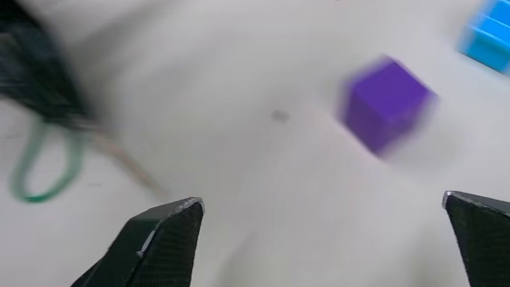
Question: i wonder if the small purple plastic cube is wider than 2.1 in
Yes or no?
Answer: No

